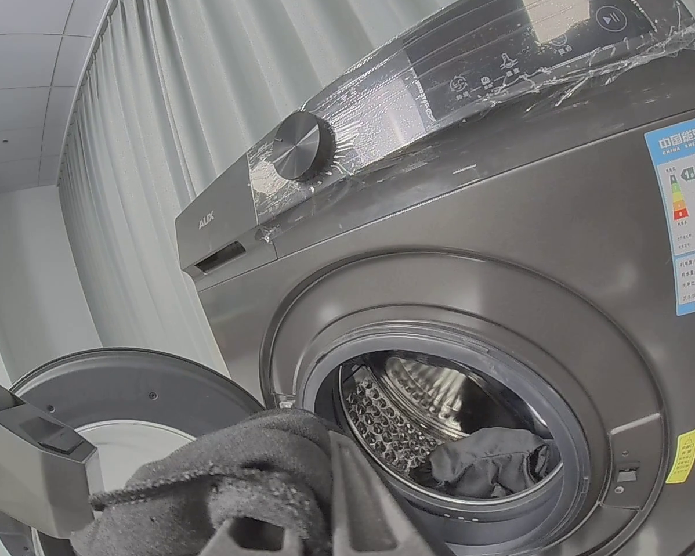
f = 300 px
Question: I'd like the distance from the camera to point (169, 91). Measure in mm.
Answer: 1121 mm

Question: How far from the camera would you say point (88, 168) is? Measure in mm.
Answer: 2048 mm

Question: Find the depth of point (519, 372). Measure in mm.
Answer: 207 mm

